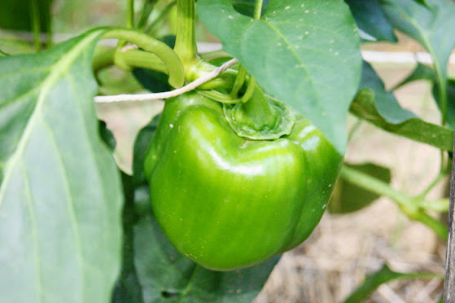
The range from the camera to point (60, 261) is 23.0 centimeters.
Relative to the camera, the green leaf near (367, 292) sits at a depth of 43.2 centimeters.
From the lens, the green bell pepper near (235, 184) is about 28.3 centimeters away.
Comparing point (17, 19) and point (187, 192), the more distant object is point (17, 19).
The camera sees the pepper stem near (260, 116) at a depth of 30.3 centimeters.
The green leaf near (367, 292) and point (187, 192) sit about 17.9 centimeters from each other.
